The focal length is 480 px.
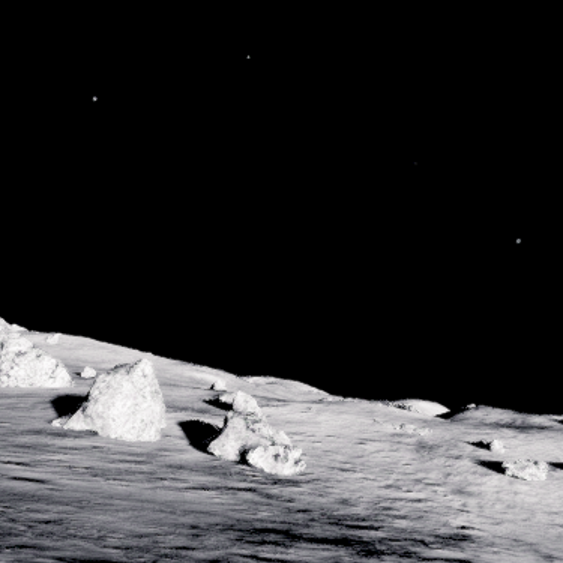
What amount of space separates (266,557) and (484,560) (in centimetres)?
857

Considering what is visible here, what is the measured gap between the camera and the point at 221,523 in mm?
14007

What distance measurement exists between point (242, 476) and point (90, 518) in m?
11.2

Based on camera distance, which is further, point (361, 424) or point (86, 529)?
point (361, 424)

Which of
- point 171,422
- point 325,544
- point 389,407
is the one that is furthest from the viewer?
point 389,407

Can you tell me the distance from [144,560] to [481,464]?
111ft

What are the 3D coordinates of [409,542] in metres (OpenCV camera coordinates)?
(4.53, 9.36, 15.57)

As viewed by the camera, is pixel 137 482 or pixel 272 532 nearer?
pixel 272 532

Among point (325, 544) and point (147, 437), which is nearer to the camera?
point (325, 544)

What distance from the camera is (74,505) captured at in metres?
13.4

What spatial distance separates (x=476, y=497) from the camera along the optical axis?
2866 cm

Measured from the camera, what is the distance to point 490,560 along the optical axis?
14851 mm

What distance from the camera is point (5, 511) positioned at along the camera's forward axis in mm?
11836

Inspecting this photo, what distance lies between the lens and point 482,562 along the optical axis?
14421 millimetres

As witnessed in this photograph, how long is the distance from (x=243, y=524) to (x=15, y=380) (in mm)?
40327

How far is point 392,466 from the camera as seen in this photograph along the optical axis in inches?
1296

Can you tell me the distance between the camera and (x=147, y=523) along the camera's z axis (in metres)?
12.7

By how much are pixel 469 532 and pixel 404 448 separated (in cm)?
1862

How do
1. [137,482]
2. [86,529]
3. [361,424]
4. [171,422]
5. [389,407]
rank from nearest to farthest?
[86,529] → [137,482] → [171,422] → [361,424] → [389,407]

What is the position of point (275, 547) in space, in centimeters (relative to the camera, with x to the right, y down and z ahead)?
(-14, 725, 1227)

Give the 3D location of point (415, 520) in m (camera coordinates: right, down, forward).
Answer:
(6.09, 11.00, 20.09)

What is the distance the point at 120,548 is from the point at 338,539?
7.09 metres

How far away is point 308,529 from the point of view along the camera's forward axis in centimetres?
1509
